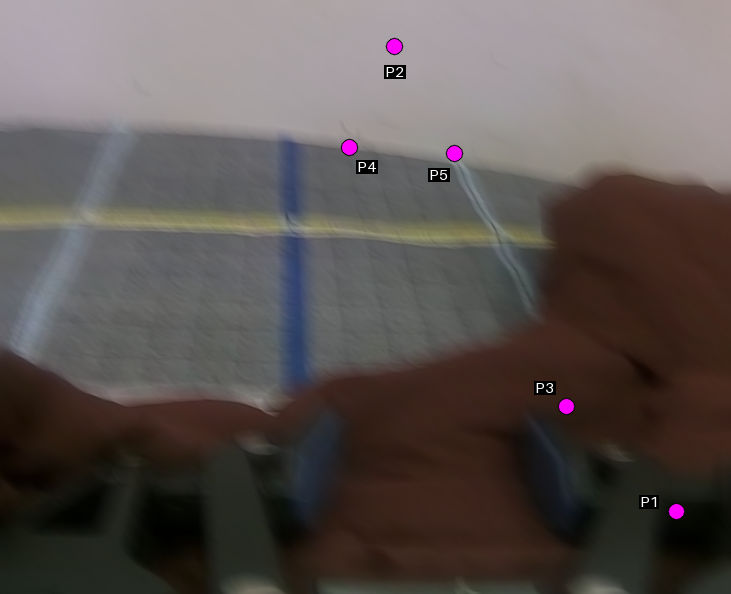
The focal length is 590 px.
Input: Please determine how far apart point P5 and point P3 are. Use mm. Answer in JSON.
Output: {"value_mm": 256}
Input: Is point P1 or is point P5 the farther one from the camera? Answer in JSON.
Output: {"value": "point P5"}
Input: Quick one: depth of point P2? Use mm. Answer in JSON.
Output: {"value_mm": 340}
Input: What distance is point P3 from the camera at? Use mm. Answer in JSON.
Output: {"value_mm": 159}
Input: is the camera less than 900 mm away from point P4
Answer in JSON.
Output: {"value": true}
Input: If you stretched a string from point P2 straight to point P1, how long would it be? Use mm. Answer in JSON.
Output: {"value_mm": 319}
